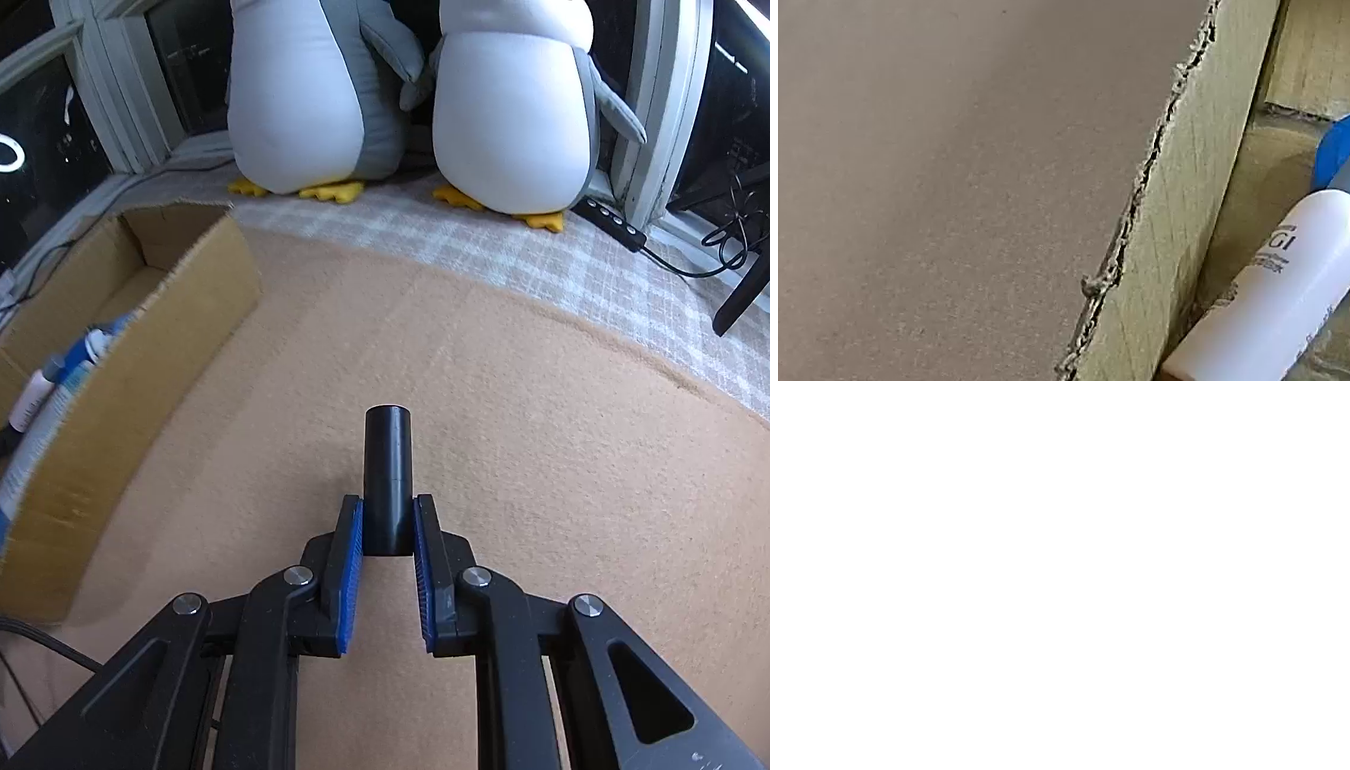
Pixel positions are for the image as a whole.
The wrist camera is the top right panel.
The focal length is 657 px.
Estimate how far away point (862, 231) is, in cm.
17.5
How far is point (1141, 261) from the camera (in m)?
0.10
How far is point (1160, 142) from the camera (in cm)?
9.9
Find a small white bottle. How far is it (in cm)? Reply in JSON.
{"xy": [1282, 297], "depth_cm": 12.2}
